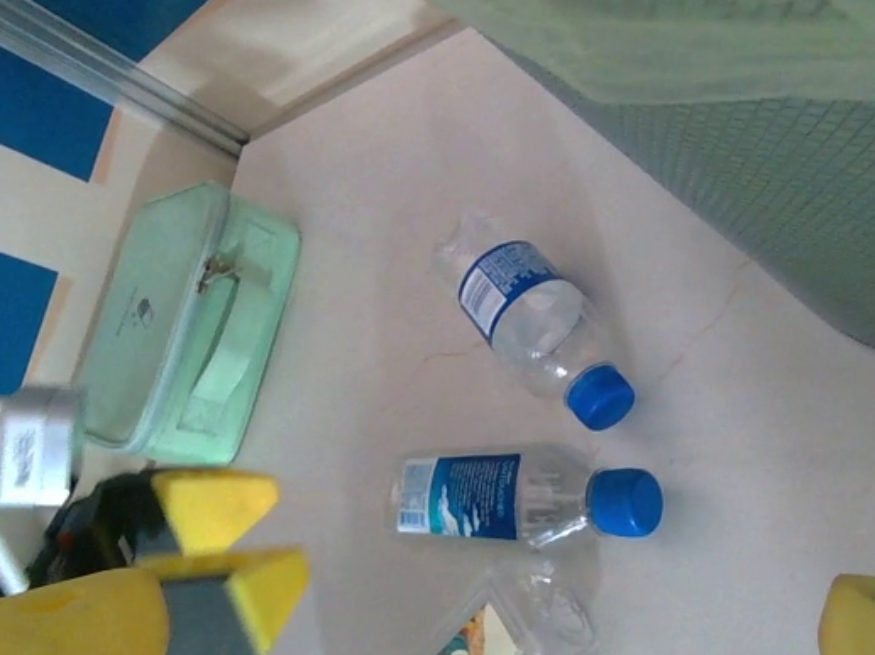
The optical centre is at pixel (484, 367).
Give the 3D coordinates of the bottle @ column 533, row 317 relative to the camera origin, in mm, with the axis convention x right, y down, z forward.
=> [25, -26, 340]
